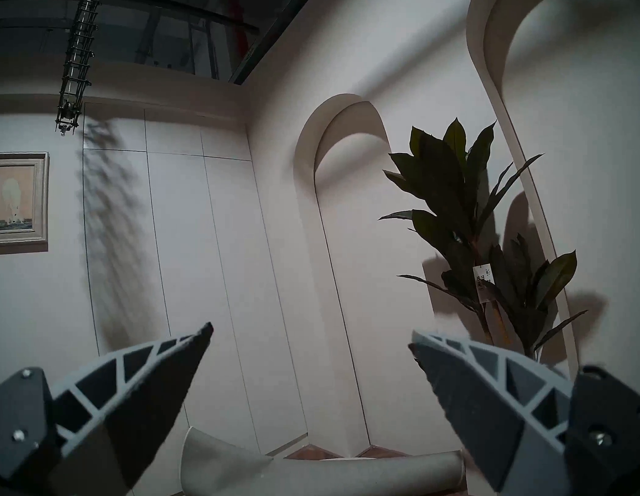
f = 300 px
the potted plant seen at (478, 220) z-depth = 1007 millimetres
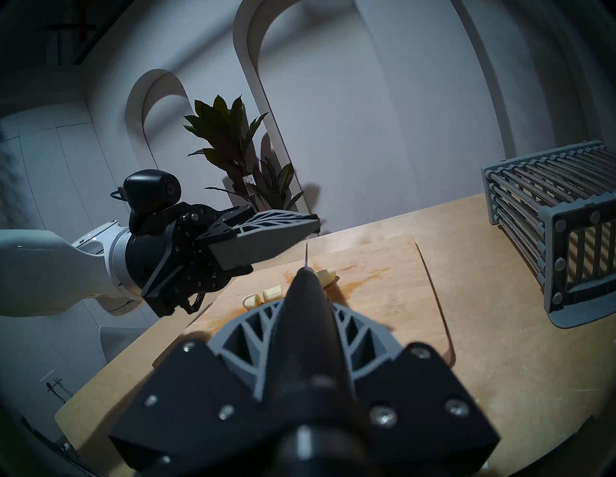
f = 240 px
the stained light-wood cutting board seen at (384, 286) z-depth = 268 millimetres
